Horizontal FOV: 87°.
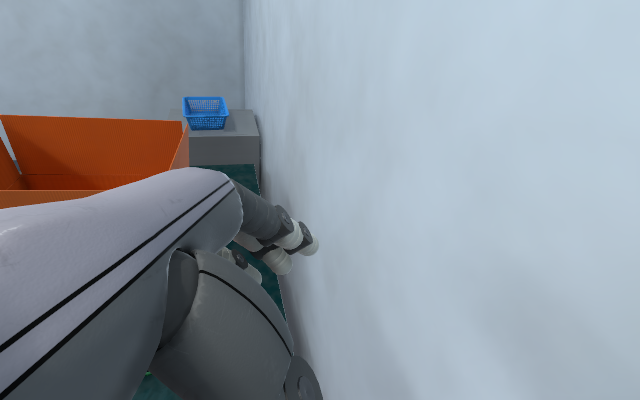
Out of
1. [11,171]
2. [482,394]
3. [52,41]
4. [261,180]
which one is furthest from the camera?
[52,41]

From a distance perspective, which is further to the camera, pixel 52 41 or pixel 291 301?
pixel 52 41

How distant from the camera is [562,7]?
0.712 ft

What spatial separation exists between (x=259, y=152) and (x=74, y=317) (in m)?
1.938

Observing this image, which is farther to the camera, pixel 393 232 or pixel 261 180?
pixel 261 180

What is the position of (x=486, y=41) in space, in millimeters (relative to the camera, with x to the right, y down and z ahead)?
(139, -132, 280)

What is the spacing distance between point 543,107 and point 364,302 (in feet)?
1.390

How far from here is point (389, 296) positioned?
18.95 inches

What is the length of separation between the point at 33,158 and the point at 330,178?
100.2 cm

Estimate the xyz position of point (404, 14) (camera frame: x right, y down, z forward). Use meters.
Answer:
(0.100, -0.220, 0.398)

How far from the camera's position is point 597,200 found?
20.4cm

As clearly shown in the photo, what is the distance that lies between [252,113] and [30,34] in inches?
67.89

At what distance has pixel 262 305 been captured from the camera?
8.1 centimetres

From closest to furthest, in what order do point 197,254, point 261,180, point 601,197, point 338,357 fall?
1. point 197,254
2. point 601,197
3. point 338,357
4. point 261,180

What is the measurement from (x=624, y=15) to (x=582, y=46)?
0.024m

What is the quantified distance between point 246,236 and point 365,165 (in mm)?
376

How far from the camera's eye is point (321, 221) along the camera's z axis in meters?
0.805

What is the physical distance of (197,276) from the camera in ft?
0.246

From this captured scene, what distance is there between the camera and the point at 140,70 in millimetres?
2655

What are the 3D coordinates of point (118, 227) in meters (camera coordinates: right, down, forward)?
(-0.038, 0.005, 0.063)

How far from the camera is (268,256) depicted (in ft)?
0.650

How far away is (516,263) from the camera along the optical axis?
26.4cm

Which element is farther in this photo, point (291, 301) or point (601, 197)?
point (291, 301)
